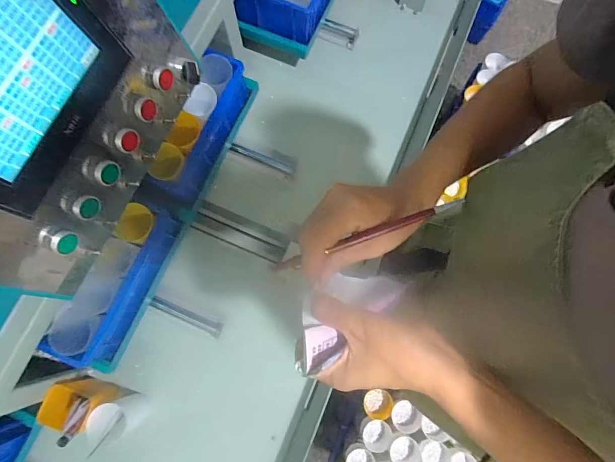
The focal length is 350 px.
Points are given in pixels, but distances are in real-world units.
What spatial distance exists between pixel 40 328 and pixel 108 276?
116 mm

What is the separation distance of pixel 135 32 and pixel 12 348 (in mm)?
454

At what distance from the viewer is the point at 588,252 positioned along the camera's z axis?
204 mm

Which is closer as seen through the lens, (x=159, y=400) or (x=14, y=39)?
(x=14, y=39)

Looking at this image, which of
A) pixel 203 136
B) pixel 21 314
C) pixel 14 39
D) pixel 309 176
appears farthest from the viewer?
pixel 309 176

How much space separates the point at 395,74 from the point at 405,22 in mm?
135

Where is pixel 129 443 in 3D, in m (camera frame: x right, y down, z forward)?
(-0.322, 0.383, 0.630)

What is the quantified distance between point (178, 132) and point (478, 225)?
0.50 metres

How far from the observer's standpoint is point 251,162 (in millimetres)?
741

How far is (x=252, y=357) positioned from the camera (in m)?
0.69

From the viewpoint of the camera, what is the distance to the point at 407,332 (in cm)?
27.0

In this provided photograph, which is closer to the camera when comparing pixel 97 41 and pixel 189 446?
pixel 97 41

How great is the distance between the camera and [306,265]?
0.28 metres

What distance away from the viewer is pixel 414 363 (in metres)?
0.26

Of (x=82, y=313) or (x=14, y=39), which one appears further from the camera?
(x=82, y=313)

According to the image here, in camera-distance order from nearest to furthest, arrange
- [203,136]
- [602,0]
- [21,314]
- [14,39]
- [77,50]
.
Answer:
[602,0] < [14,39] < [77,50] < [21,314] < [203,136]

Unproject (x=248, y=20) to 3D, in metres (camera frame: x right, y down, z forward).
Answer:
(-0.125, -0.439, 0.730)

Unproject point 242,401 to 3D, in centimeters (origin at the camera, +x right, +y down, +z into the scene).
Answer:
(-12.5, 32.6, 66.7)

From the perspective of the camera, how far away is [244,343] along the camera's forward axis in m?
0.69

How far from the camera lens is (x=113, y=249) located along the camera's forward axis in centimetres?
59.6

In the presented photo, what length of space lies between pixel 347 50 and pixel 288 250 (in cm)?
49.9

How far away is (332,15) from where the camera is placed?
0.80m

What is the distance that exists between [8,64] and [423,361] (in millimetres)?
402
